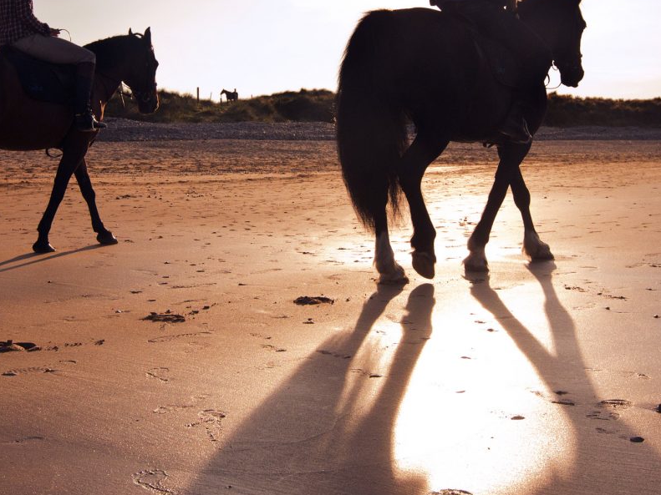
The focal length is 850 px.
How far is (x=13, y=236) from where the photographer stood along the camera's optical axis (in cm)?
813

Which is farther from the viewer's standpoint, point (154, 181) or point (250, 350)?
point (154, 181)

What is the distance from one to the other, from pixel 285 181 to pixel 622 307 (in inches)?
466

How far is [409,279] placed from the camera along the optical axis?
19.3 feet

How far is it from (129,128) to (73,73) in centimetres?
2183

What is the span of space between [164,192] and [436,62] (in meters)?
8.33

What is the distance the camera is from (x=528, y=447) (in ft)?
8.93

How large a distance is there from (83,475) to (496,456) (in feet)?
3.96

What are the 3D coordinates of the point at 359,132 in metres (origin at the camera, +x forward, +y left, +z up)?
(5.70, -0.19, 0.79)

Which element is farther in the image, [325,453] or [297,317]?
[297,317]

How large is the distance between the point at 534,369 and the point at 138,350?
172 cm

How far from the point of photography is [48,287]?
17.8 feet

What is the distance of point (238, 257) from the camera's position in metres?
6.70

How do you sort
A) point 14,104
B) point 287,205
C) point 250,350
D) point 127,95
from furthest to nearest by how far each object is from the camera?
point 287,205 → point 127,95 → point 14,104 → point 250,350

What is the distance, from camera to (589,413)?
9.99 feet

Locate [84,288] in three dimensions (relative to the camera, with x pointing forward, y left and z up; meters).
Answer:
(5.40, 1.57, -0.25)

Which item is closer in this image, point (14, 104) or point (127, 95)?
point (14, 104)

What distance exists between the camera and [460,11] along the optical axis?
6.22 m

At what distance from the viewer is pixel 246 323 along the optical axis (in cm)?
442

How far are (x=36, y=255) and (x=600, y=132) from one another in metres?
44.6

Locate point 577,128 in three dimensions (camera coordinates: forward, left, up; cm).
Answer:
(4851, -1407, 691)

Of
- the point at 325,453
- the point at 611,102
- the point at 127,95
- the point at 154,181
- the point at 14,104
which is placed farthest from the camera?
the point at 611,102

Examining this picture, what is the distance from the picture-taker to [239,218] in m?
9.69
